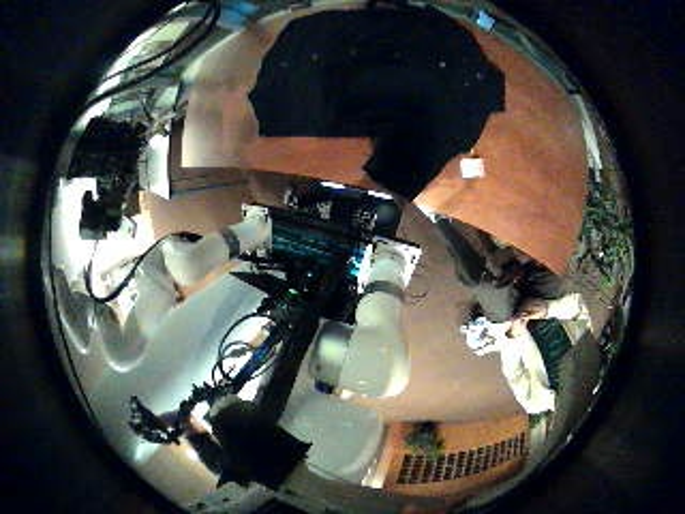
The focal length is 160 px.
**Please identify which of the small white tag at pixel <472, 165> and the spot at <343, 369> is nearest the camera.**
spot at <343, 369>

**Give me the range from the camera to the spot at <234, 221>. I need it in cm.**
158.8

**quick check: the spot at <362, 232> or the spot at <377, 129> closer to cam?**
spot at <377, 129>

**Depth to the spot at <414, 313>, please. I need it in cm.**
130.1

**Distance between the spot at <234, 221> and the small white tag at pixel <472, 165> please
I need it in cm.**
195.5

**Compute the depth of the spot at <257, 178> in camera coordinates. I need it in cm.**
126.9

